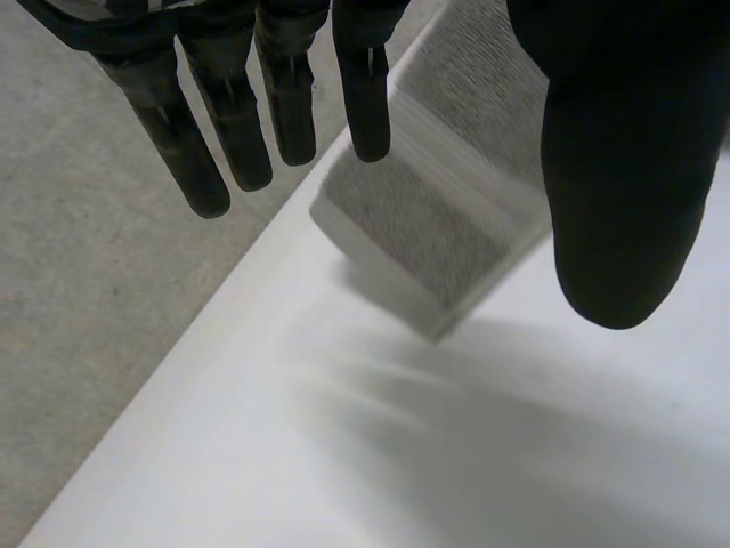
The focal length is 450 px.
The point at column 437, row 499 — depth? The camera is 19 centimetres from the point at column 437, row 499.
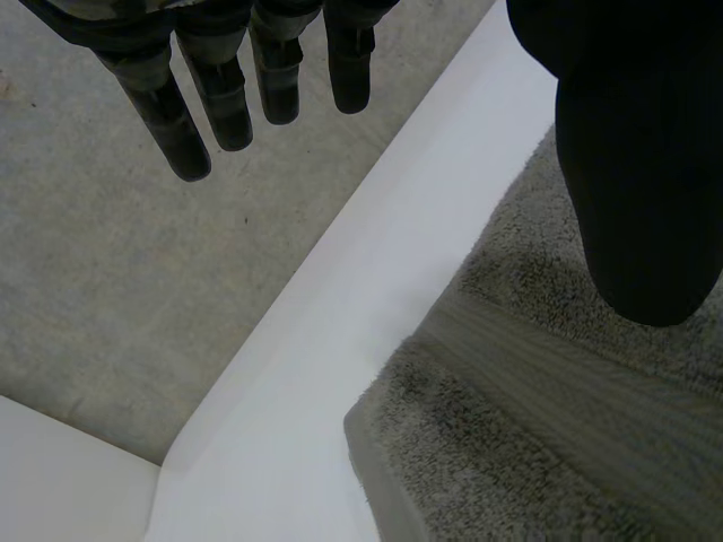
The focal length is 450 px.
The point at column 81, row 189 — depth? The camera is 55 centimetres from the point at column 81, row 189.
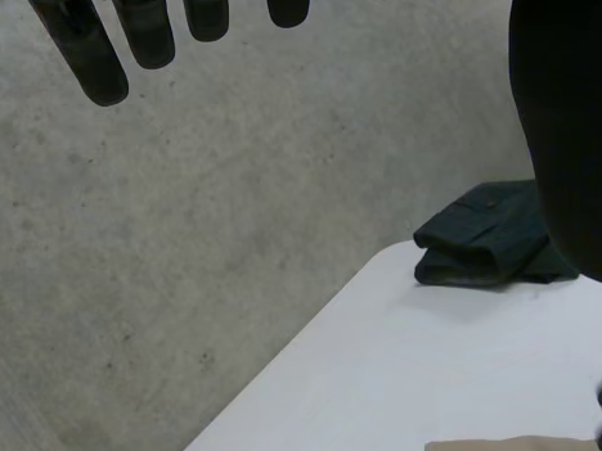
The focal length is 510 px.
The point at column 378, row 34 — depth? The camera is 115 centimetres from the point at column 378, row 34.
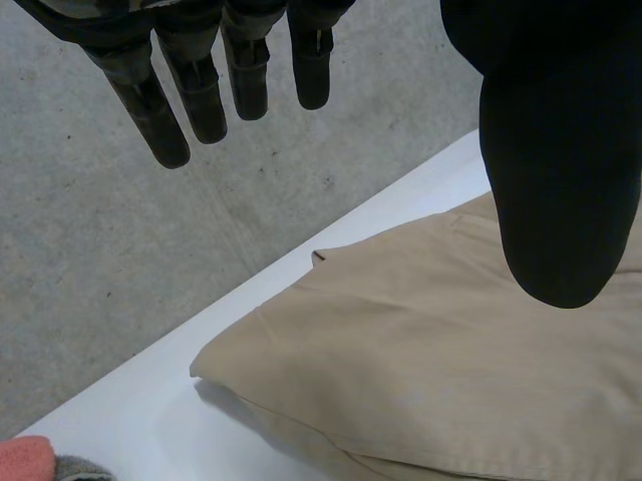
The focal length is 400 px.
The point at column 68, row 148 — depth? The camera is 54 centimetres from the point at column 68, row 148.
